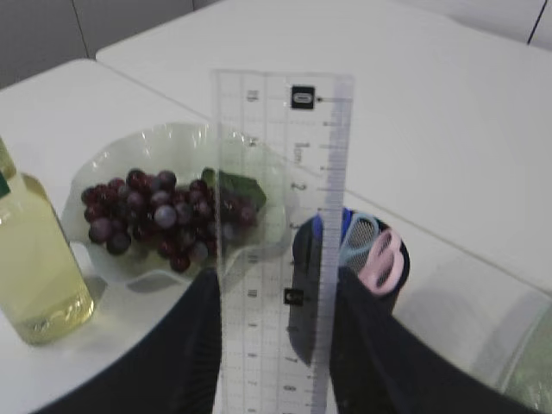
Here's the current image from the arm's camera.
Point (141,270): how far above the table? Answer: 3.3 cm
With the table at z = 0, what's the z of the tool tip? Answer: 23.9 cm
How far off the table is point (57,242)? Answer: 9.3 cm
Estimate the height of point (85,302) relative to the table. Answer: 2.2 cm
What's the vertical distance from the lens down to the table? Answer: 34.0 cm
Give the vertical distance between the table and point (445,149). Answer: 0.0 cm
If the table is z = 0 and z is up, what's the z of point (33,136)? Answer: 0.0 cm
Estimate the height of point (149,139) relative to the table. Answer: 4.5 cm
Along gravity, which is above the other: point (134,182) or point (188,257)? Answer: point (134,182)
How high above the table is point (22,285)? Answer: 7.5 cm
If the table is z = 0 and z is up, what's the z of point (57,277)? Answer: 6.5 cm
